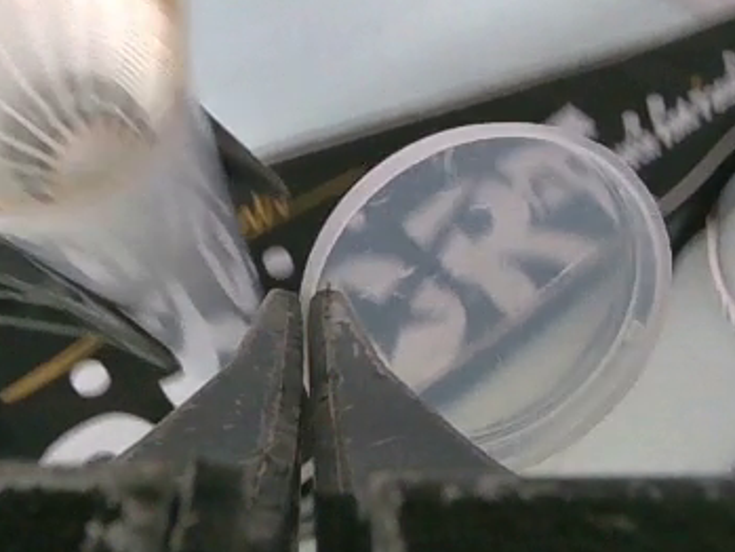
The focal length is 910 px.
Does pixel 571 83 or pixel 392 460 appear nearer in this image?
pixel 392 460

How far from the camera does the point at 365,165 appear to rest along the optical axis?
24.83 inches

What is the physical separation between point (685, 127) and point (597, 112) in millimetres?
62

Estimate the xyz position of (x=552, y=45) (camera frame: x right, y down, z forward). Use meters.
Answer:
(0.149, -0.188, 0.733)

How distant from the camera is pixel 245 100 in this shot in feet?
2.244

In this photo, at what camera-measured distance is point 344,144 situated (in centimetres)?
64.0

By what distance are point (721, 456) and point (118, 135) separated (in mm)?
455

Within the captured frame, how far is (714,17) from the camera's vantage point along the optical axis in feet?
2.386

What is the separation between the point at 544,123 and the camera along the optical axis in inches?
26.16

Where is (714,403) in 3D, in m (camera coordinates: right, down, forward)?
(0.202, 0.073, 0.552)

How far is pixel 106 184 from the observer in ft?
0.573

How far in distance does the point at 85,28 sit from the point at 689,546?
0.530ft

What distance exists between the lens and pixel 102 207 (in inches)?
7.05

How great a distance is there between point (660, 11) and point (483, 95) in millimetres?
200

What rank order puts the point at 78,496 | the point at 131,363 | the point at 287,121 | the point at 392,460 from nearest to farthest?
the point at 78,496 → the point at 392,460 → the point at 131,363 → the point at 287,121

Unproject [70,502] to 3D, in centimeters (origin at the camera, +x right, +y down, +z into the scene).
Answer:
(-1.1, 0.8, 3.3)

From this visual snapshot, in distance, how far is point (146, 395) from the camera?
0.525 meters

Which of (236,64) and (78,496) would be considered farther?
(236,64)

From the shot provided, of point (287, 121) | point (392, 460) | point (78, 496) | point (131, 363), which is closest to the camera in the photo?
point (78, 496)

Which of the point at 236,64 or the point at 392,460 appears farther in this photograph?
the point at 236,64

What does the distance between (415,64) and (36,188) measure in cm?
57.0

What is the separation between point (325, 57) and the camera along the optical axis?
0.715 meters

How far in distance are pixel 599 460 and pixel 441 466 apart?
47.5 centimetres
